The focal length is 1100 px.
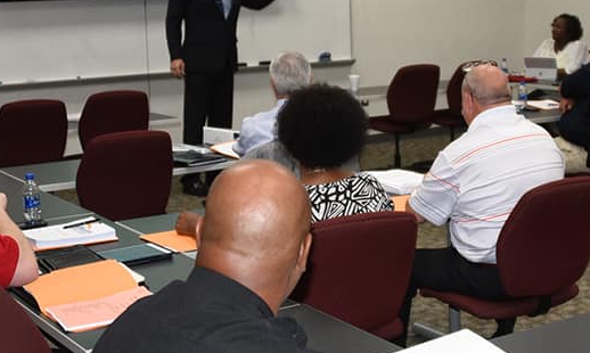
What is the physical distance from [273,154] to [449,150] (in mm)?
705

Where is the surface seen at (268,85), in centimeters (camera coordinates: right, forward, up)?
(-23, 982, 80)

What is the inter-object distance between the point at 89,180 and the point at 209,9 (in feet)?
11.5

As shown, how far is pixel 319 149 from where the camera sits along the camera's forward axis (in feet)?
11.7

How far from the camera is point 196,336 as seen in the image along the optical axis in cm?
153

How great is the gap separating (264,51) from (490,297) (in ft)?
20.3

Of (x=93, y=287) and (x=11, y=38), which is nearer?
(x=93, y=287)

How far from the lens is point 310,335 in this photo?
2.71 m

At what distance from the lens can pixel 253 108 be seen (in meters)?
9.89

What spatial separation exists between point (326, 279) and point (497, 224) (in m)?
0.92

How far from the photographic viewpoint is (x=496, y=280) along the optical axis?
389cm

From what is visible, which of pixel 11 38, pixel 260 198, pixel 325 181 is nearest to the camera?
pixel 260 198

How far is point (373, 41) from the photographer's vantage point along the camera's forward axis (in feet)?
34.5

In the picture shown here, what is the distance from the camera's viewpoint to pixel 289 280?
1717 millimetres

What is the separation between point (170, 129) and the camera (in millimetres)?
9625

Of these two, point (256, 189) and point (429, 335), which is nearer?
point (256, 189)

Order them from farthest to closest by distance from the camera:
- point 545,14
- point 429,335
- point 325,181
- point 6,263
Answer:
point 545,14 > point 429,335 > point 325,181 > point 6,263

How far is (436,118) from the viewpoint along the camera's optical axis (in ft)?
28.8

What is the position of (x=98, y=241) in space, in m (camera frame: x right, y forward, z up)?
(-0.63, 3.64, -0.21)

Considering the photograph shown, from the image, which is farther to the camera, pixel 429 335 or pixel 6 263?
pixel 429 335

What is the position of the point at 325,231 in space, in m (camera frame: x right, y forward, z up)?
(0.09, 3.16, -0.16)

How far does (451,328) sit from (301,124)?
140 cm

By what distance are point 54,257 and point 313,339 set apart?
1130 mm
